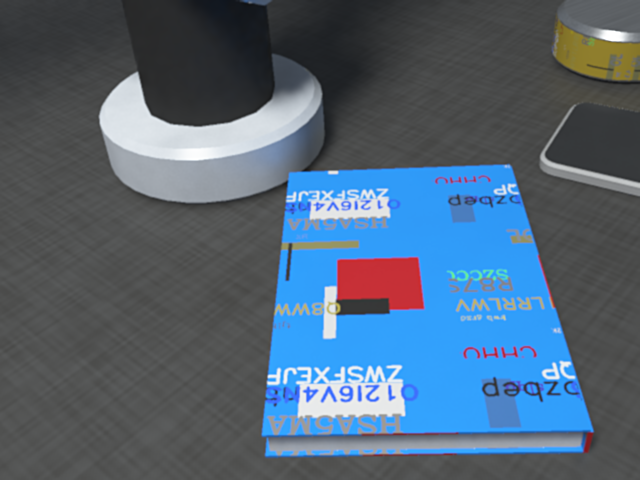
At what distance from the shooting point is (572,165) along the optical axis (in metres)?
0.411

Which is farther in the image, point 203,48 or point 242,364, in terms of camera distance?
point 203,48

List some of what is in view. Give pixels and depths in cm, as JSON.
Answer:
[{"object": "book", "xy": [416, 321], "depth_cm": 31.9}]

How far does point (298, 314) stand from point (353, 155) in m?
0.149

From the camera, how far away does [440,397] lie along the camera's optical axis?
11.30 inches

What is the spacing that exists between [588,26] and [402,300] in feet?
0.860

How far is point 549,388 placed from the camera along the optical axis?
28.7 centimetres

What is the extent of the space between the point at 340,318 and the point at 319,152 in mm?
155

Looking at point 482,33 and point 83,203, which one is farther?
point 482,33

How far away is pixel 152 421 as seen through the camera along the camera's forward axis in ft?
0.994

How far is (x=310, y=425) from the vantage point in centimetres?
28.0

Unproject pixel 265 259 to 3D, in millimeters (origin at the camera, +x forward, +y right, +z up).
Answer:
(378, -27, -10)

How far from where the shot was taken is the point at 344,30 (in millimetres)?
589

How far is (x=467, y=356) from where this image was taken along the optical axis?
302 millimetres

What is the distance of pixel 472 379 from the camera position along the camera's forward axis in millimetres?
293

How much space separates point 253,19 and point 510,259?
0.180 metres

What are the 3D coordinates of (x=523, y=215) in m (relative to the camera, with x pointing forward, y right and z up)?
(0.371, 0.099, 0.012)

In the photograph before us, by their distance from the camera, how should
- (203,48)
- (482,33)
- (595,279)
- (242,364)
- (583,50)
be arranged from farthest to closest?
(482,33) > (583,50) > (203,48) > (595,279) > (242,364)
